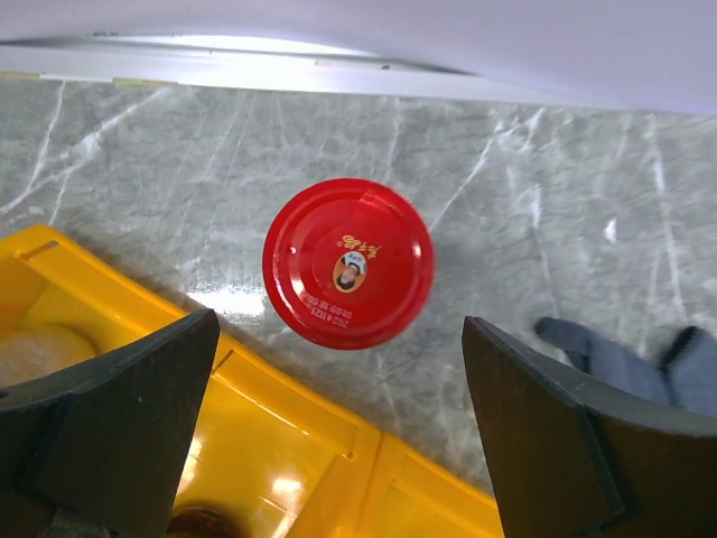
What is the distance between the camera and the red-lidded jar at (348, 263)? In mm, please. around 163 mm
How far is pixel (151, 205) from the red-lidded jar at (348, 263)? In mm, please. around 189 mm
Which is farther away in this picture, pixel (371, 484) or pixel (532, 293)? pixel (532, 293)
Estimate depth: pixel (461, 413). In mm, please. around 303 mm
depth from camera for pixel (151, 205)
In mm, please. around 290 mm
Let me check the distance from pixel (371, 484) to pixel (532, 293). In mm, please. around 171 mm
